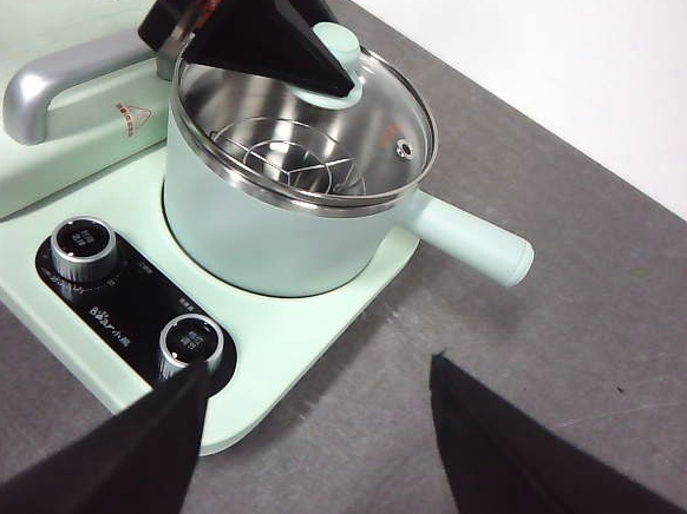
Prompt: Break down the path from the hand to the steel handle near (66, 68) into its three gripper-frame parts.
[1] left by 5.5 inches, down by 2.2 inches and forward by 8.2 inches [2] left by 5.5 inches, up by 2.2 inches and forward by 8.2 inches [3] right by 5.5 inches, up by 2.2 inches and forward by 8.2 inches [4] right by 5.5 inches, down by 2.2 inches and forward by 8.2 inches
Response: 2

Prompt: Along the approach direction, how far is the lid near (347, 155) past the fingertips?
[1] 37.6 inches [2] 5.5 inches [3] 10.5 inches [4] 19.8 inches
Response: 3

Prompt: How far across, left or right, is the lid near (347, 155) from the jaws?
Response: right by 0.8 inches

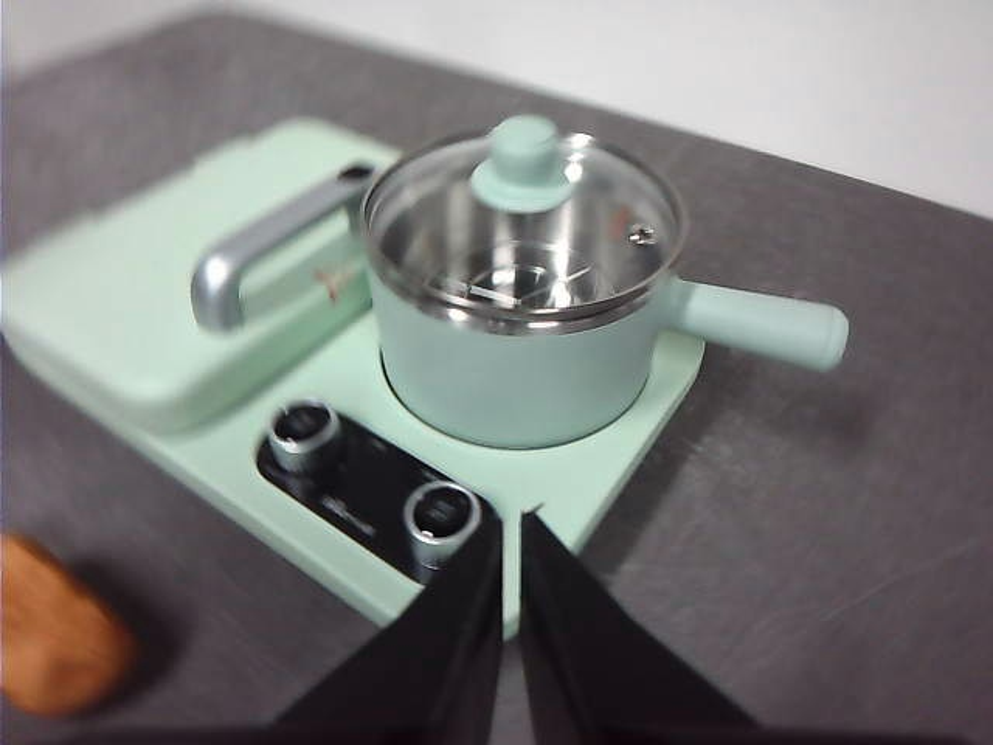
Prompt: Along the approach direction, how far is the steel handle near (214, 286) past the fingertips?
[1] 18.6 inches [2] 4.4 inches [3] 9.1 inches [4] 2.1 inches
Response: 3

Prompt: How far across, left or right, is the steel handle near (214, 286) from the jaws?
[1] left by 5.7 inches [2] right by 5.7 inches
Response: 1

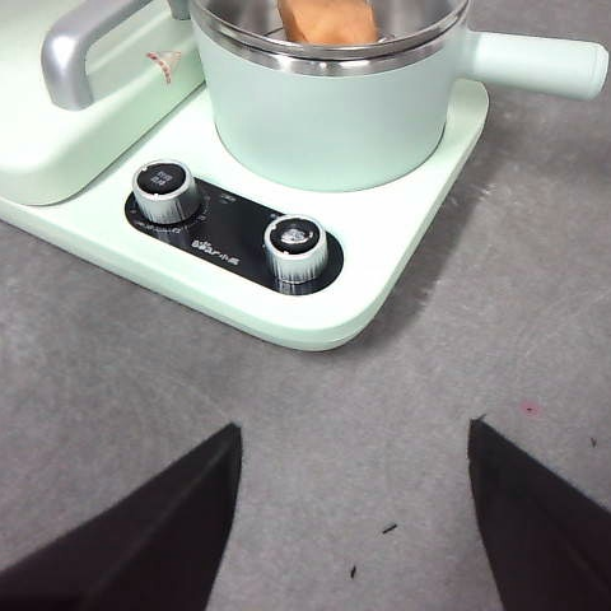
Prompt: Along the approach direction, how far is the lid near (10, 145) past the fingertips?
[1] 8.7 inches [2] 4.7 inches
Response: 1

Prompt: How far across, left or right, is the lid near (10, 145) from the jaws?
[1] right by 7.4 inches [2] left by 7.4 inches
Response: 2

